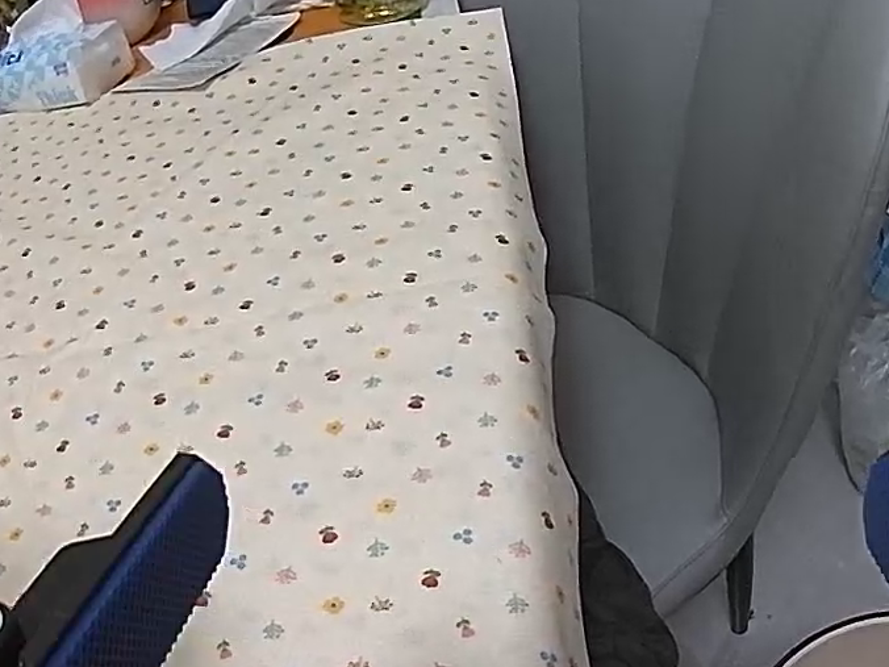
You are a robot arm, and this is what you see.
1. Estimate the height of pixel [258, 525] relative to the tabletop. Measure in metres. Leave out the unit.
0.000
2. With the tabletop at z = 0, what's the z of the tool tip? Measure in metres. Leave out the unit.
0.154
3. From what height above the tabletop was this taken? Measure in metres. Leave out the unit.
0.260
